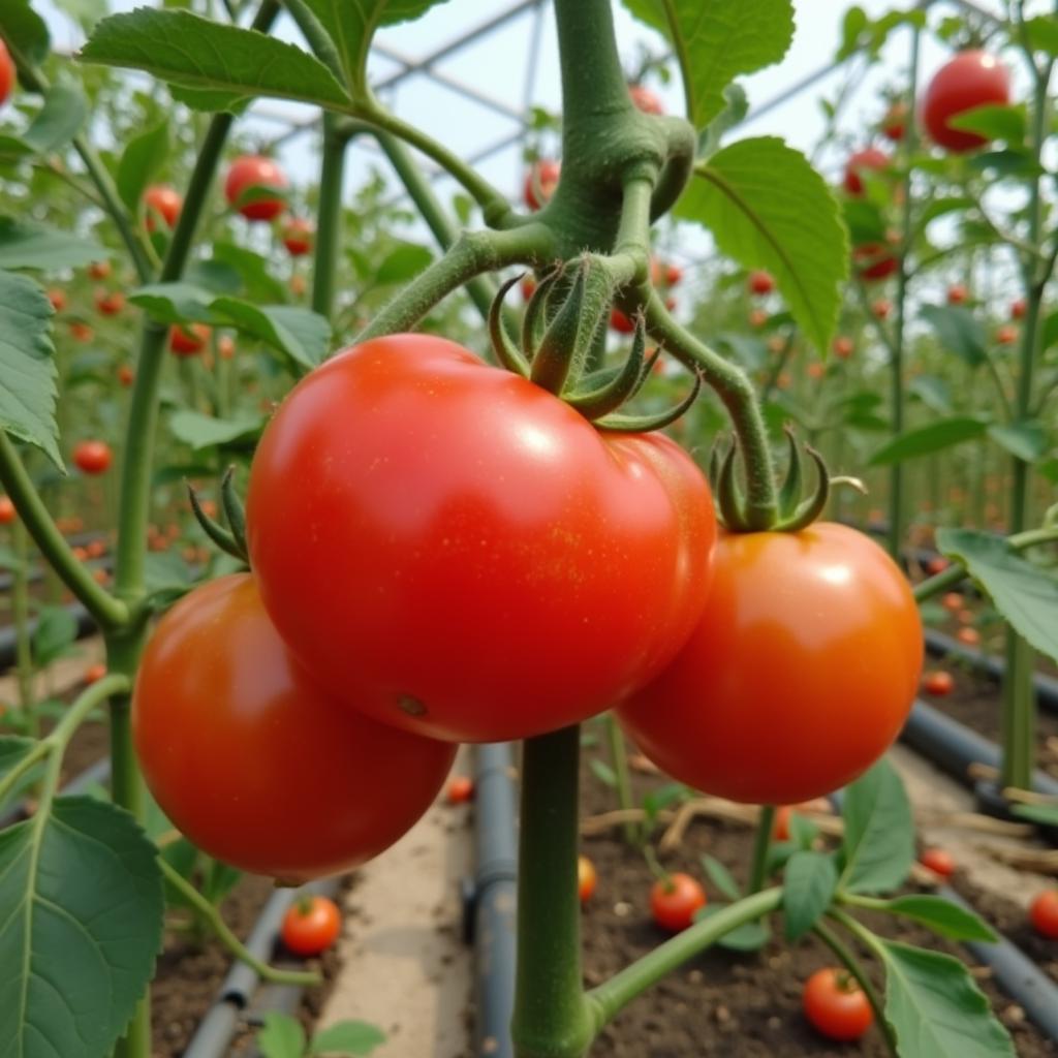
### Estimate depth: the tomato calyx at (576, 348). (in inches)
Around 9.2 in.

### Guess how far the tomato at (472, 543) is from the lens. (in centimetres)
Estimated at 22.0 cm.

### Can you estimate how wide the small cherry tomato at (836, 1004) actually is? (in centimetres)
I'd put it at 3.6 cm.

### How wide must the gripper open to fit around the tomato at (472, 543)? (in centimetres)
That'd be about 8.2 cm.

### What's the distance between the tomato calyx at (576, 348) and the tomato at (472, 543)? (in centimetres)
Just about 4.2 cm.

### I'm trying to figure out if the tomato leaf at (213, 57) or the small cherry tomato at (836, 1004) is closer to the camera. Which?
That would be the tomato leaf.

